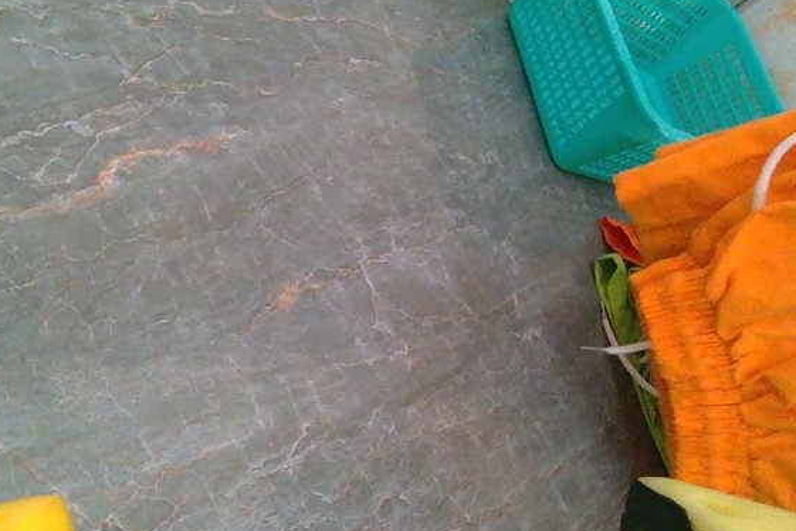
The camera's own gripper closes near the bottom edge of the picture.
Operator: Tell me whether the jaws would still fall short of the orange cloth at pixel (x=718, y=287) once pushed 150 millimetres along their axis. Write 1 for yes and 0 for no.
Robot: 1
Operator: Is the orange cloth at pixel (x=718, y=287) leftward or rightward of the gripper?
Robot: Right
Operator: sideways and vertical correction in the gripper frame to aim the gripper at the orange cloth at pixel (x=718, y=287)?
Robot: 221 millimetres right, 63 millimetres down
